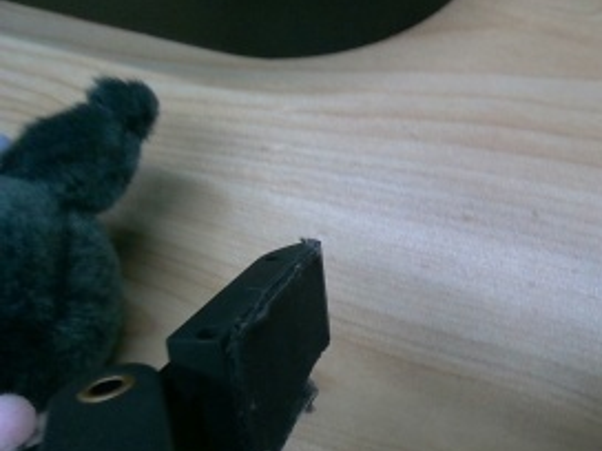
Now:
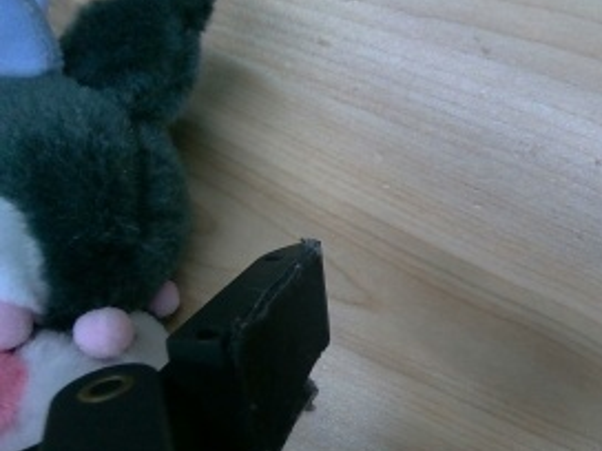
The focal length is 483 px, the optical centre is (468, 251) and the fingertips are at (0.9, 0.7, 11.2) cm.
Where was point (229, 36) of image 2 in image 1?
[177, 155]
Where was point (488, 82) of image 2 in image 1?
[419, 160]
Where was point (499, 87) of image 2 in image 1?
[430, 162]
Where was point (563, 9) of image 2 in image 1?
[478, 95]
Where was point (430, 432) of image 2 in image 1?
out of view
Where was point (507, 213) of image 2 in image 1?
[453, 271]
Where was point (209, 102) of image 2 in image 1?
[154, 211]
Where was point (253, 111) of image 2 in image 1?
[197, 214]
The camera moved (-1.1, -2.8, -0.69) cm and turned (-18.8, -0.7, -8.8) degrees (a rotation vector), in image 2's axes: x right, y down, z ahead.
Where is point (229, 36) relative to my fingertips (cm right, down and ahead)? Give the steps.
Same point in image 1: (177, 155)
Lens distortion: small
With the camera's turn undone = (177, 155) rotated by (18.8, 0.7, 8.8) degrees = (176, -79)
Parallax in y = -79 - 36 = -115 px
Pixels from centre = -79 - 251 = -330 px
Depth = (focal length · move down - pixels from centre · move ahead) / parallax = (483 · (-2.8) - (-330) · (-0.69)) / (-115) = (-1352.4 - 227.7) / (-115) = -1580.1 / (-115) = 13.7 cm
Right of the camera ≈ -6.9 cm
Down from the camera ≈ -6.2 cm
From the fingertips = (right, down, depth) - fingertips = (-6.9, -6.2, 13.7) - (0.9, 0.7, 11.2) = (-7.8, -6.9, 2.5) cm
Between the fingers? no
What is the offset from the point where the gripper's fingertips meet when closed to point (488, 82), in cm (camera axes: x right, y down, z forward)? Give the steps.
Same point in image 1: (419, 160)
Lens distortion: small
With the camera's turn undone = (419, 160) rotated by (18.8, 0.7, 8.8) degrees = (449, -28)
Parallax in y = -28 - 82 = -110 px
Pixels from centre = -28 - 251 = -279 px
Depth = (focal length · move down - pixels from centre · move ahead) / parallax = (483 · (-2.8) - (-279) · (-0.69)) / (-110) = (-1352.4 - 192.51) / (-110) = -1544.91 / (-110) = 14.0 cm
Right of the camera = (x - centre x) · depth / focal length = (488 - 468) · 14.0 / 483 = 0.6 cm
Down from the camera = (y - centre y) · depth / focal length = (82 - 251) · 14.0 / 483 = -4.9 cm
From the fingertips = (right, down, depth) - fingertips = (0.6, -4.9, 14.0) - (0.9, 0.7, 11.2) = (-0.3, -5.6, 2.8) cm
Between the fingers? no
